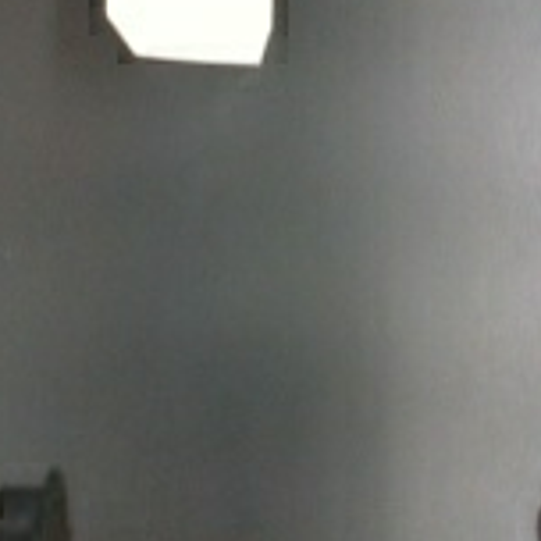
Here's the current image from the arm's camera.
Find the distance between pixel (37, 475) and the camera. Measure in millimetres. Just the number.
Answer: 135
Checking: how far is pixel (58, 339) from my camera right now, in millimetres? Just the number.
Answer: 134
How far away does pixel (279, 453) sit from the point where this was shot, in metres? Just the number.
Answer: 0.140
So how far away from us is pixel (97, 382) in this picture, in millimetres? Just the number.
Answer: 135
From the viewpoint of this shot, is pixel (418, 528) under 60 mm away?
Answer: Nope.
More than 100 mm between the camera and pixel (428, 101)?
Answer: Yep.
